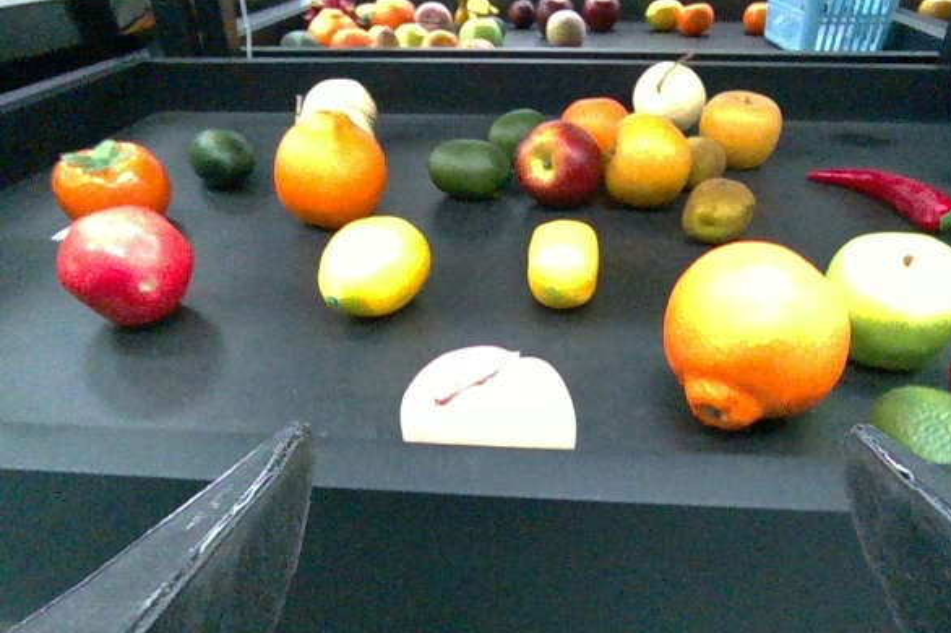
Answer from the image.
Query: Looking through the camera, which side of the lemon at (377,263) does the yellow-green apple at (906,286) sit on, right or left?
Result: right
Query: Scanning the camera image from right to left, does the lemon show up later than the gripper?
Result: yes
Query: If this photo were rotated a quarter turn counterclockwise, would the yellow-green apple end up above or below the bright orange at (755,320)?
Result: above
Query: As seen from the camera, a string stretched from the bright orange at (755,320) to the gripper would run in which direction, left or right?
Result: left
